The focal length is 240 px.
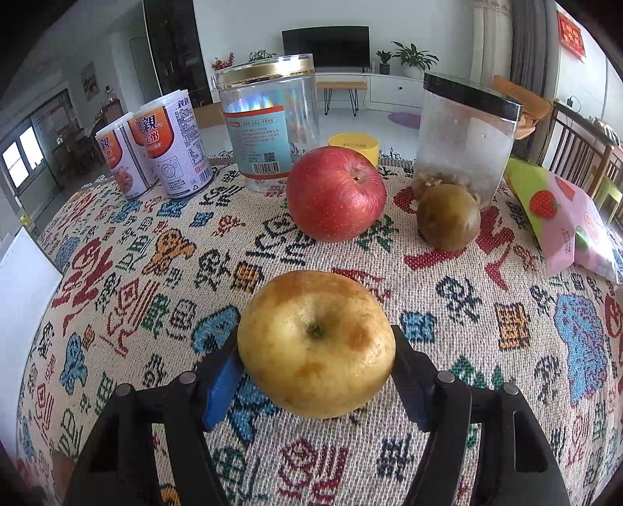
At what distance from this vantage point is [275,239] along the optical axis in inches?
7.13

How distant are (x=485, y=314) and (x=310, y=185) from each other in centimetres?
14.0

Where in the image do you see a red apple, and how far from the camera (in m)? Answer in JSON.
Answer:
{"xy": [336, 192], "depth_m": 0.133}

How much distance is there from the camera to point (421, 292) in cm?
14.2

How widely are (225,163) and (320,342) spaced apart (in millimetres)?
284

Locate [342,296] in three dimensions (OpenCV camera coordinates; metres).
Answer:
(0.010, 0.011, 0.088)

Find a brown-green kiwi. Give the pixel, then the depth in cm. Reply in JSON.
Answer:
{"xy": [447, 215], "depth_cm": 13.8}

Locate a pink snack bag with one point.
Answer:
[564,218]

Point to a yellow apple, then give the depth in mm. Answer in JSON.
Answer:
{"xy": [315, 342], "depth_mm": 81}

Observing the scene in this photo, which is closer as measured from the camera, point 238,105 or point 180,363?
point 180,363

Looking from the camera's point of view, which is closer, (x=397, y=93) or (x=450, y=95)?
(x=450, y=95)

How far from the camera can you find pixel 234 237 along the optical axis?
7.35 inches

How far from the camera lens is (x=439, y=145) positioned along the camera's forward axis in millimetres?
156

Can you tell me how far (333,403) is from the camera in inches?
3.03

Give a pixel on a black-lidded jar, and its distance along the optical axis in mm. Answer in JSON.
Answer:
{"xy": [463, 136], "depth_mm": 134}

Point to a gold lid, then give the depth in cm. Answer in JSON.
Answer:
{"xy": [266, 72], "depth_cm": 14.0}

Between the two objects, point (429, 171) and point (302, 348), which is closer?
point (302, 348)

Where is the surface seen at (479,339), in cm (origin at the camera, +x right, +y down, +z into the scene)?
(10.0, 4.4, 11.6)

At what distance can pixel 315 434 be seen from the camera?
0.319 ft

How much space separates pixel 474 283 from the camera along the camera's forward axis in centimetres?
14.2

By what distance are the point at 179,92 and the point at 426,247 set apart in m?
0.266

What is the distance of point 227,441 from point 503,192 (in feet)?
1.123

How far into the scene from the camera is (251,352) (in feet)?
0.272
